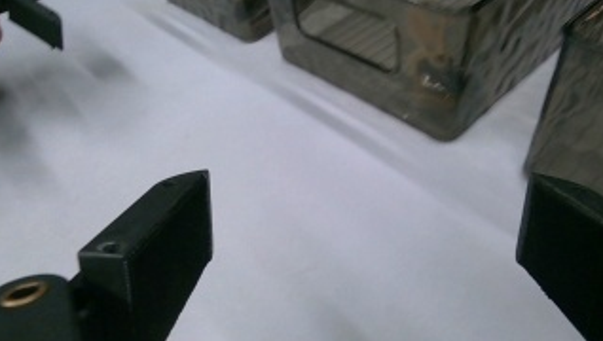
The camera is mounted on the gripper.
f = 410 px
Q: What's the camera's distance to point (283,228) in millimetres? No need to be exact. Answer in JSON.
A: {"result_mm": 202}
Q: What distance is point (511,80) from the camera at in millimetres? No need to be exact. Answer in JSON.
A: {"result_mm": 230}
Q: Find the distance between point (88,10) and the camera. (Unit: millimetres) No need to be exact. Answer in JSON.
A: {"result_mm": 436}
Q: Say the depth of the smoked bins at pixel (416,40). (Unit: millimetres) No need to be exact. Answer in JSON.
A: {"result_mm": 190}
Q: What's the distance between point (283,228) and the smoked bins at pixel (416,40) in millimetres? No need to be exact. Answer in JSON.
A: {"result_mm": 110}
